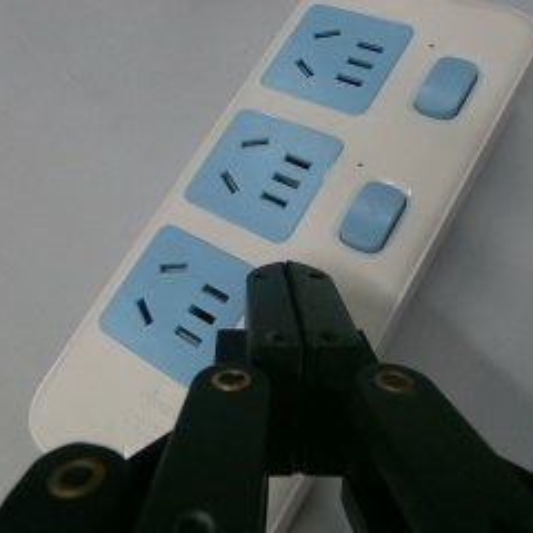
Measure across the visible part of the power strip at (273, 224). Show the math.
Physical span ≈ 7.0 cm
Edges: (186, 166), (400, 310)
Apparent span = √((400 − 186)² + (310 − 166)²) = 258 px
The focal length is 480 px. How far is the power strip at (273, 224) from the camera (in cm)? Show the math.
Depth = focal length × physical span ÷ apparent span = 480 × 7.0 ÷ 258 = 13.0 cm
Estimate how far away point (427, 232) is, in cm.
11.4
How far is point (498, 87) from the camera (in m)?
0.123
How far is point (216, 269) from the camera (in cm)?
12.4
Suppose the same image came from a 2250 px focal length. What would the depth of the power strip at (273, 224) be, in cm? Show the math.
Depth = focal length × physical span ÷ apparent span = 2250 × 7.0 ÷ 258 = 61.0 cm
